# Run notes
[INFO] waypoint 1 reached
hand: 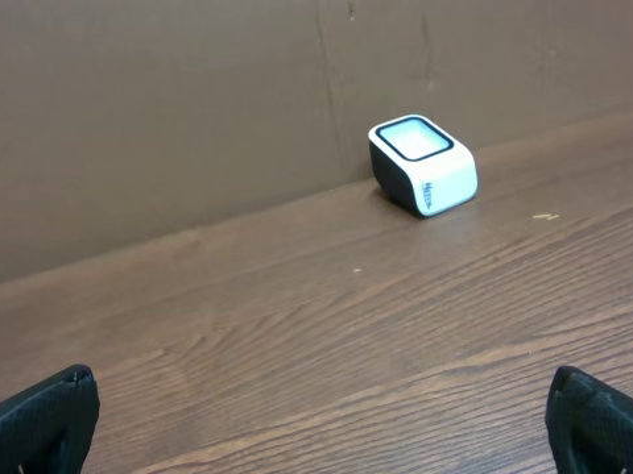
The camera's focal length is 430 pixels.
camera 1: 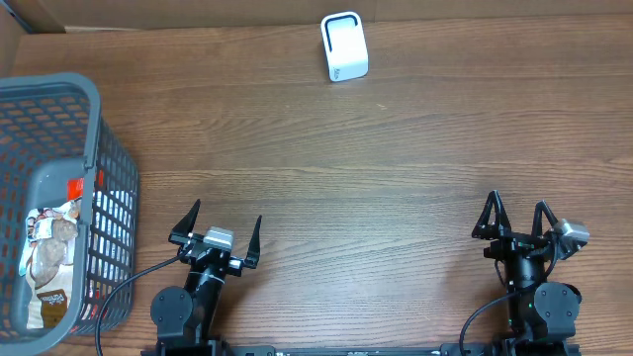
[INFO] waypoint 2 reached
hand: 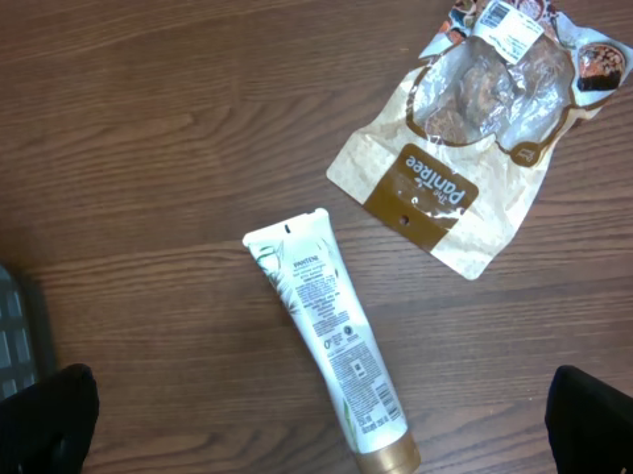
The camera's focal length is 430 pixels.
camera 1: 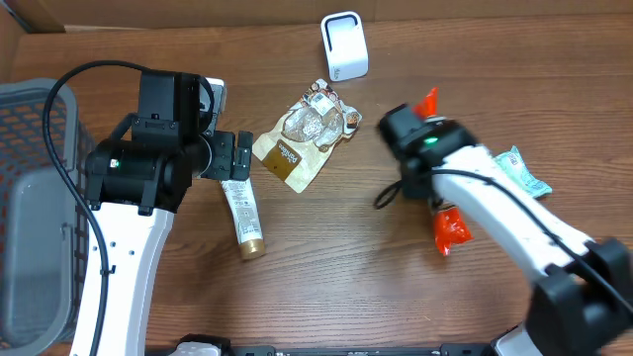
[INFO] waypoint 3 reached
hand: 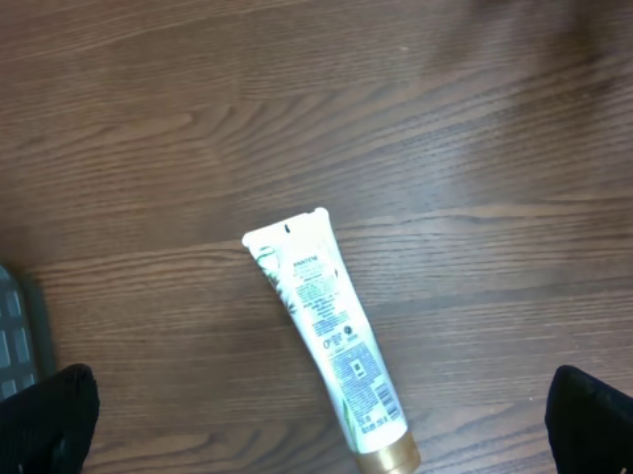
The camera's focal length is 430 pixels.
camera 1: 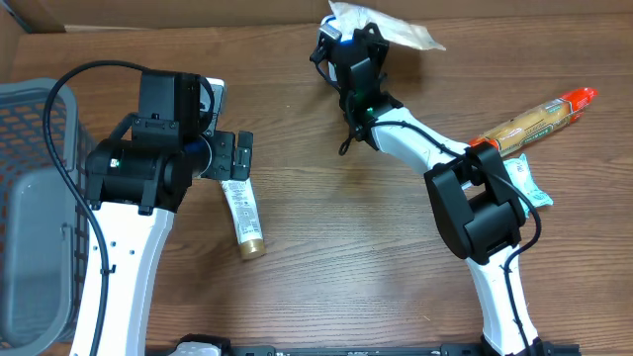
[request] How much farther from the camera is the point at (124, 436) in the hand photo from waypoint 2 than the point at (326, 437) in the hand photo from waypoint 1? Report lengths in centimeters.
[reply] 9.0 centimeters.
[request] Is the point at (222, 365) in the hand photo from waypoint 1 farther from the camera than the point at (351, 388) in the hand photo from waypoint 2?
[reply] Yes.
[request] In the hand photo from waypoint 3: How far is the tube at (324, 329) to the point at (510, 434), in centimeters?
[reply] Around 17.7 centimeters.
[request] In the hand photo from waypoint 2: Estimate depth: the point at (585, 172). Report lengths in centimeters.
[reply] Around 36.0 centimeters.
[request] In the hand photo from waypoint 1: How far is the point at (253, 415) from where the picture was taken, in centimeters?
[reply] Around 31.0 centimeters.
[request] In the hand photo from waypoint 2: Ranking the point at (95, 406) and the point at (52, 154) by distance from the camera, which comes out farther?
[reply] The point at (52, 154).
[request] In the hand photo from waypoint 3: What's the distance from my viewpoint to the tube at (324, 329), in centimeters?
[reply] Around 32.5 centimeters.
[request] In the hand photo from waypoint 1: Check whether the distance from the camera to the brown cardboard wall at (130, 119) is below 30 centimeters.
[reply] No.
